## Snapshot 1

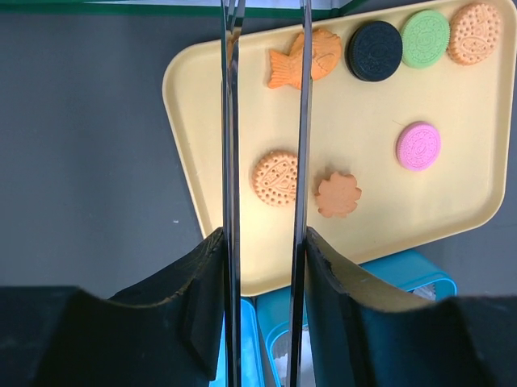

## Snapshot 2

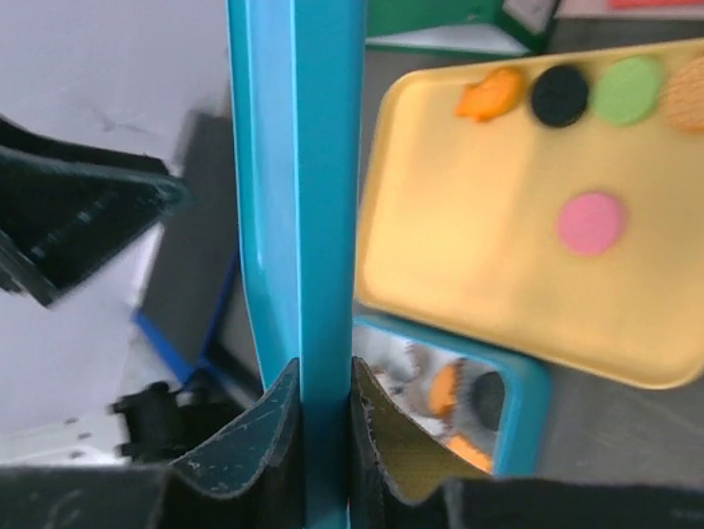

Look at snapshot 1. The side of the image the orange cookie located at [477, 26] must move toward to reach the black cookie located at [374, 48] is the left.
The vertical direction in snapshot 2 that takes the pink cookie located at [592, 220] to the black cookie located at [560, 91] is up.
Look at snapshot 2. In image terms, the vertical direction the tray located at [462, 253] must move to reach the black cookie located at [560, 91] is up.
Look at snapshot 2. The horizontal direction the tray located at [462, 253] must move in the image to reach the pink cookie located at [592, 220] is right.
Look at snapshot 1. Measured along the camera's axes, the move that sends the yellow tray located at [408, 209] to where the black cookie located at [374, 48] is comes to 0.059 metres to the left, 0.132 metres up and 0.071 metres back.
